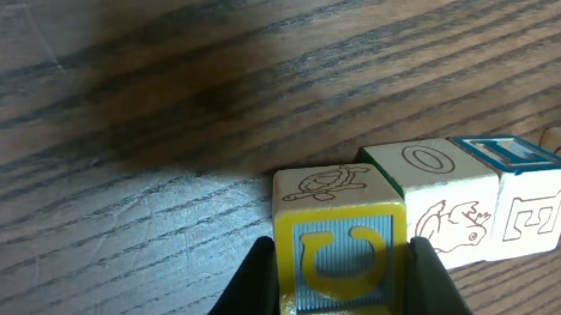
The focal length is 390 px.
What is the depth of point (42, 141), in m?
0.10
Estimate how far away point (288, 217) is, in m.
0.09
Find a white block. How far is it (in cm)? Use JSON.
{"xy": [538, 175], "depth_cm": 11.5}
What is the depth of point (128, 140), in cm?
10.2
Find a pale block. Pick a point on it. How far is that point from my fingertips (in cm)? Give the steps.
Where the fingertips would meet: pixel (331, 260), depth ≈ 9.5 cm
Pale block: pixel (447, 186), depth ≈ 10.5 cm
Ahead = object depth - fingertip depth = 10.5 - 9.5 = 1.0 cm
Right of the fingertips ≈ 3.1 cm
Down from the fingertips ≈ -1.7 cm
Total distance = √(ahead² + right² + down²) = √(1.0² + 3.1² + (-1.7)²) = 3.7 cm
